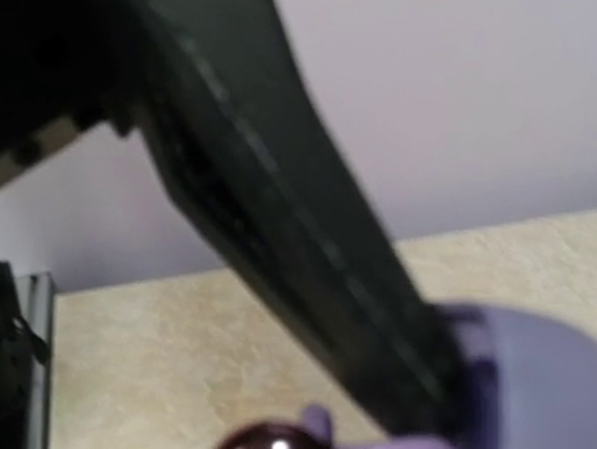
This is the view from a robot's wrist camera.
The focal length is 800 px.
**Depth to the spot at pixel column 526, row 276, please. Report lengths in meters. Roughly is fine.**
0.72m

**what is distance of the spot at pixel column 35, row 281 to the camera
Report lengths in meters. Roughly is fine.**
0.76m

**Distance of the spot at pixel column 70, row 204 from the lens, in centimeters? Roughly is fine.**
75cm

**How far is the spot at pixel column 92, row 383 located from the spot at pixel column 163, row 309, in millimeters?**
114mm

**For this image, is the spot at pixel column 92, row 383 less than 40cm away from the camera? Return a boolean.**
false

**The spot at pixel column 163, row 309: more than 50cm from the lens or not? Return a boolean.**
true

